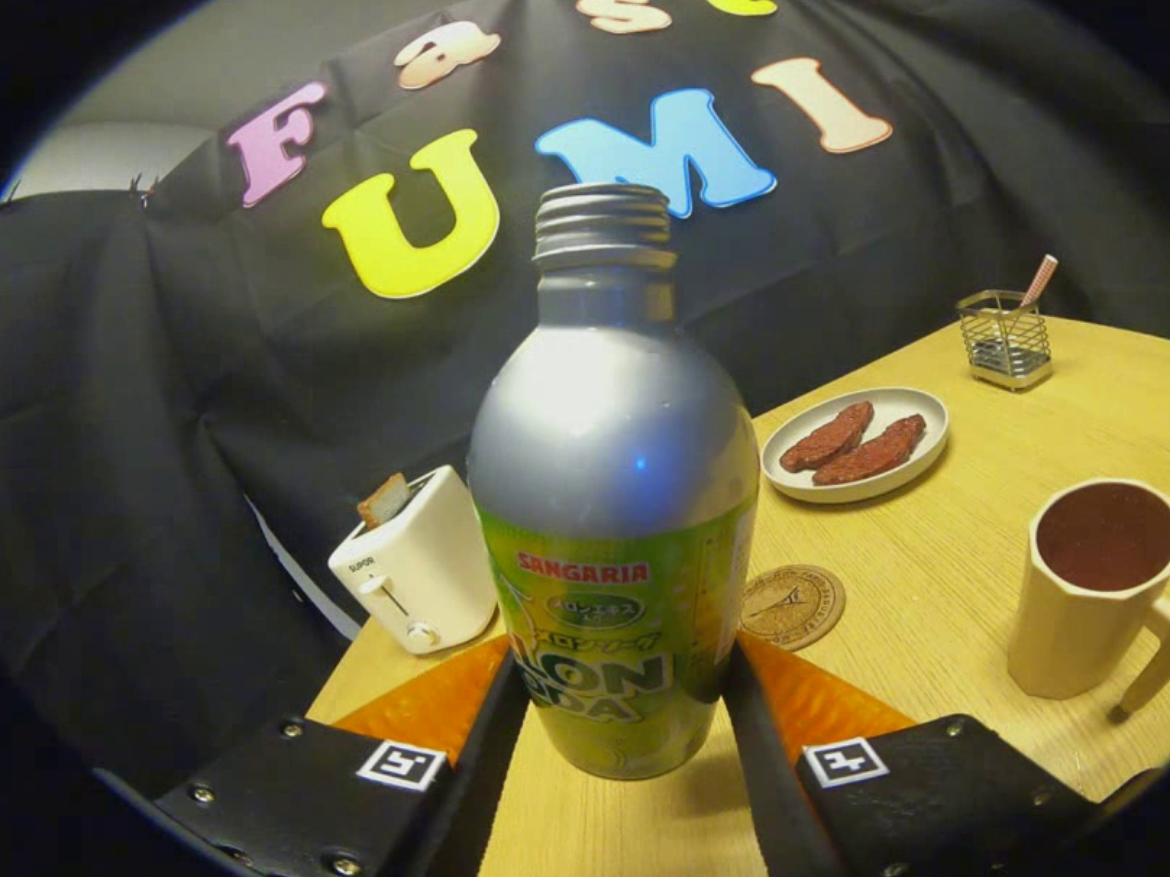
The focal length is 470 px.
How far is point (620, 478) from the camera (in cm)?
8.0
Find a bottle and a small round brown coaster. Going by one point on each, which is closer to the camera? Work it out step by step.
Bottle: pixel (610, 458), depth ~ 8.0 cm
Small round brown coaster: pixel (797, 595), depth ~ 31.5 cm
Comparison: 8.0 < 31.5
Closer: bottle
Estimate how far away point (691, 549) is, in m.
0.087
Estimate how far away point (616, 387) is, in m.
0.083
